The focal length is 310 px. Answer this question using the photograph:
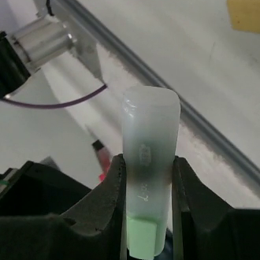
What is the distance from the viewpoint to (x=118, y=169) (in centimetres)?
12.5

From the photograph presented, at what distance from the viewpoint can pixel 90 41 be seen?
444mm

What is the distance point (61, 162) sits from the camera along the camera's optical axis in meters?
2.469

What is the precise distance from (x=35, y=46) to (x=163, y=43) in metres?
0.253

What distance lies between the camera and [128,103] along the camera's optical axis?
0.121 m

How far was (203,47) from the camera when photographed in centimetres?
24.5

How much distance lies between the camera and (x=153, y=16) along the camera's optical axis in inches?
11.01

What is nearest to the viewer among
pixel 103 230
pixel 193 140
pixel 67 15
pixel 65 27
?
pixel 103 230

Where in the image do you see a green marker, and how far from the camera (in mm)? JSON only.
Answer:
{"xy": [150, 122], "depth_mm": 121}

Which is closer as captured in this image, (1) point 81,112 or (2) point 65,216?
(2) point 65,216

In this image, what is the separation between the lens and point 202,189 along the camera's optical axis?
0.098 meters

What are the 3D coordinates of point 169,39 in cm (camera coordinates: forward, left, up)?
(28.2, -3.7, 8.4)

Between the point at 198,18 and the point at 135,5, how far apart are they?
87 millimetres

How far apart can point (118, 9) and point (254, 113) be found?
0.597ft

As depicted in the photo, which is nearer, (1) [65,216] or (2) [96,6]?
(1) [65,216]

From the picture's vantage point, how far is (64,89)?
2.970ft

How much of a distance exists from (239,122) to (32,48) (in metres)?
0.336

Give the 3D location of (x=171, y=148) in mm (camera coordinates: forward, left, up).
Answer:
(129, -17, -8)
